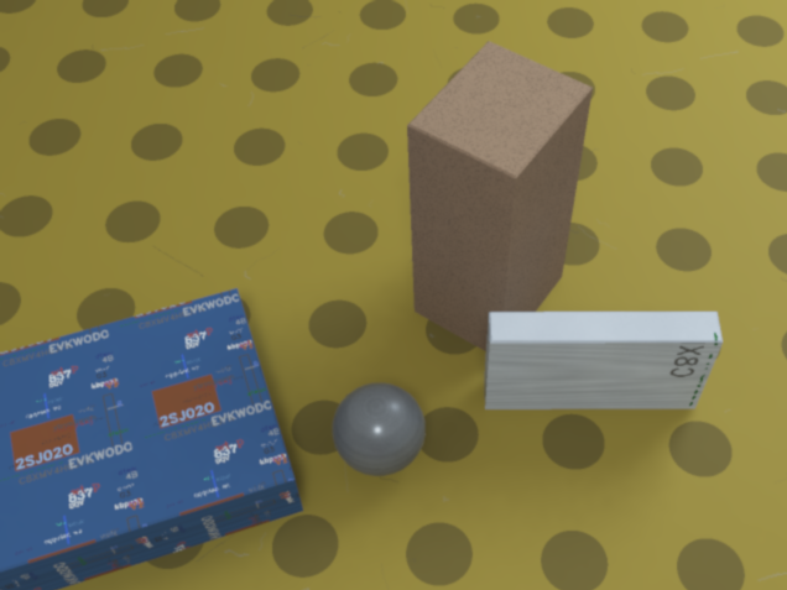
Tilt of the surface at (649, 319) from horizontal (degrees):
0
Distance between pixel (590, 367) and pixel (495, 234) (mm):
73
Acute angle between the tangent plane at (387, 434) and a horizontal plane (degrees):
38
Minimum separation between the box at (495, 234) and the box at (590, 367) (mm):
11
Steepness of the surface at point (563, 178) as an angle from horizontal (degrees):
90
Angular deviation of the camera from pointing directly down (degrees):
36
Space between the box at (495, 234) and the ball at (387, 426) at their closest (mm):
50
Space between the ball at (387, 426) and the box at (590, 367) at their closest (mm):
31
